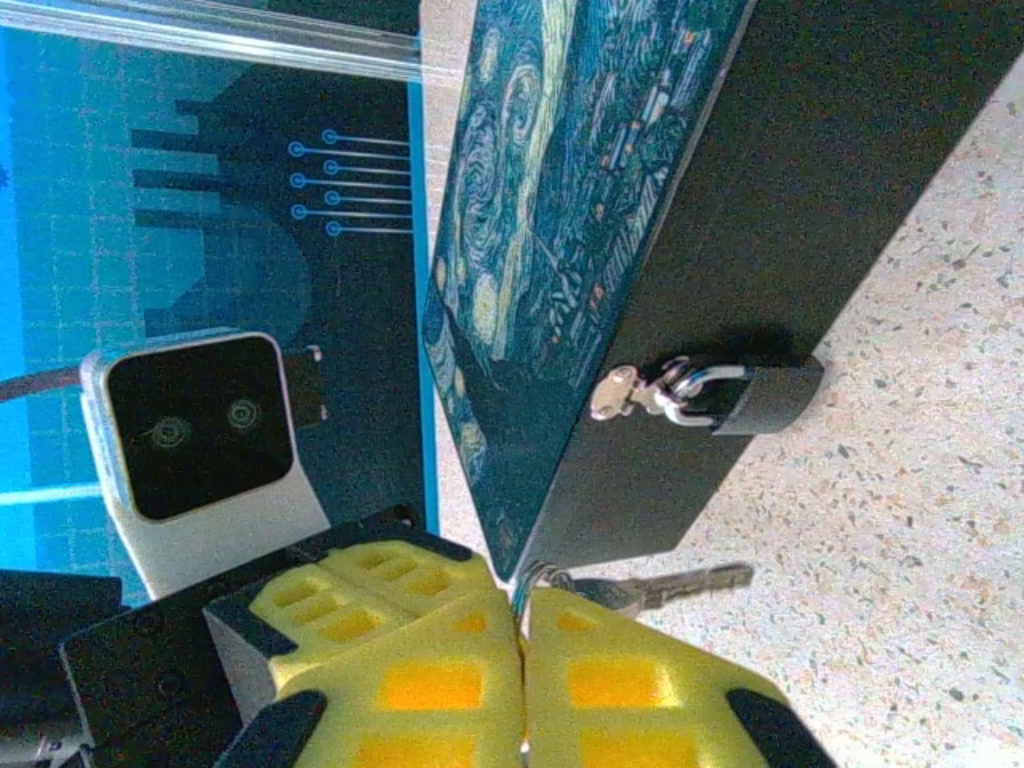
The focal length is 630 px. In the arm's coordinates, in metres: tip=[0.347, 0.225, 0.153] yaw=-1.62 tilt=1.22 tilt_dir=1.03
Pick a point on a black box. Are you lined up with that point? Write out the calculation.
Black box: pixel (800, 176)
Where the gripper would land if it went straight down: right of the image
Error right in the image ≈ -0.033 m
Error up in the image ≈ 0.087 m
Image right, in the arm's axes = (cos(yaw), sin(yaw)) = (cos(-1.62), sin(-1.62)) = (-0.049, -0.999)
Image up, in the arm's axes = (-sin(yaw), cos(yaw)) = (0.999, -0.049)
Move = error right × image right + error up × image up = -0.033 × (-0.049, -0.999) + 0.087 × (0.999, -0.049) = (0.089, 0.029) m
New position = tip + move = (0.347, 0.225) + (0.089, 0.029) = (0.436, 0.254) m
Length of the move = √(0.089² + 0.029²) = 0.094 m
Lined up (within 0.02 m)? 0.094 ≥ 0.02, so no
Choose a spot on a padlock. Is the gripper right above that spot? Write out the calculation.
Padlock: pixel (765, 396)
Where the gripper would land if it went straight down: right of the image
Error right in the image ≈ -0.071 m
Error up in the image ≈ 0.032 m
Image right, in the arm's axes = (cos(yaw), sin(yaw)) = (cos(-1.62), sin(-1.62)) = (-0.049, -0.999)
Image up, in the arm's axes = (-sin(yaw), cos(yaw)) = (0.999, -0.049)
Move = error right × image right + error up × image up = -0.071 × (-0.049, -0.999) + 0.032 × (0.999, -0.049) = (0.035, 0.069) m
New position = tip + move = (0.347, 0.225) + (0.035, 0.069) = (0.382, 0.294) m
Length of the move = √(0.035² + 0.069²) = 0.077 m
Lined up (within 0.02 m)? 0.077 ≥ 0.02, so no
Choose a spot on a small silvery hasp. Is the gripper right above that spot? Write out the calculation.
Small silvery hasp: pixel (624, 389)
Where the gripper would land if it went straight down: right of the image
Error right in the image ≈ -0.080 m
Error up in the image ≈ 0.034 m
Image right, in the arm's axes = (cos(yaw), sin(yaw)) = (cos(-1.62), sin(-1.62)) = (-0.049, -0.999)
Image up, in the arm's axes = (-sin(yaw), cos(yaw)) = (0.999, -0.049)
Move = error right × image right + error up × image up = -0.080 × (-0.049, -0.999) + 0.034 × (0.999, -0.049) = (0.038, 0.078) m
New position = tip + move = (0.347, 0.225) + (0.038, 0.078) = (0.385, 0.303) m
Length of the move = √(0.038² + 0.078²) = 0.087 m
Lined up (within 0.02 m)? 0.087 ≥ 0.02, so no
